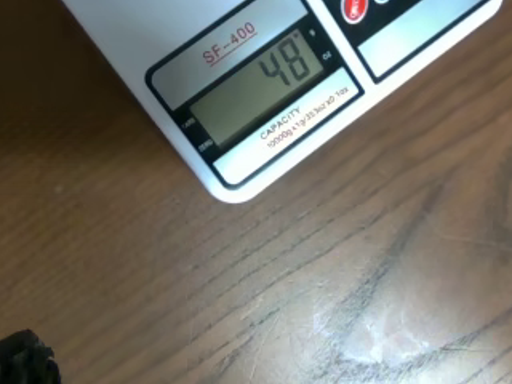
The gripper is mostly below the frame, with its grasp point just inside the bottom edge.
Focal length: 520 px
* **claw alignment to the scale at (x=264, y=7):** 1.0 centimetres to the left, then 4.7 centimetres up
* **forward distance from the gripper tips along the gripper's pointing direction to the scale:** 13.5 centimetres
